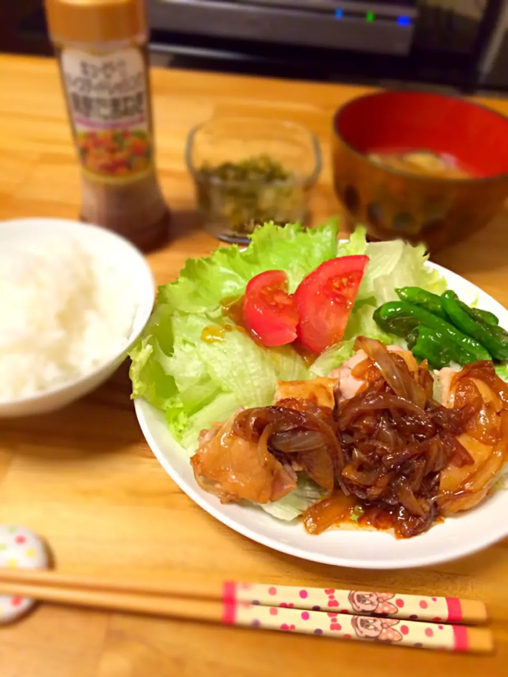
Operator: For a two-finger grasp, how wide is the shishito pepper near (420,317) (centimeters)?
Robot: 1.9 centimeters
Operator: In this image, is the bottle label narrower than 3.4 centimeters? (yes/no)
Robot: No
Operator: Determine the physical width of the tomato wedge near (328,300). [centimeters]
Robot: 3.1 centimeters
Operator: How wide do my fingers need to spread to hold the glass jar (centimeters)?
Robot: 8.8 centimeters
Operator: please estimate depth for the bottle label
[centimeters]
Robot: 52.9 centimeters
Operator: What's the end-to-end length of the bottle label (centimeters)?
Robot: 7.6 centimeters
